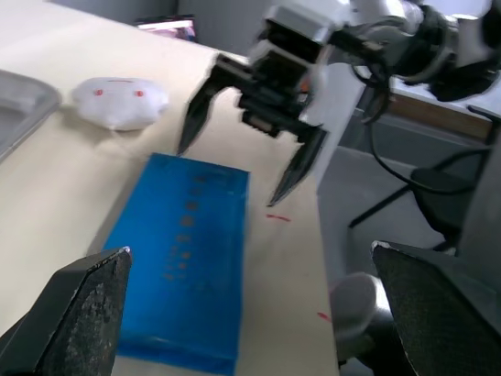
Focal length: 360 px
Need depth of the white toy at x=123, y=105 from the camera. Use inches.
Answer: 13.6
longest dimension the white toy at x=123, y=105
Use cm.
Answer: 9.0
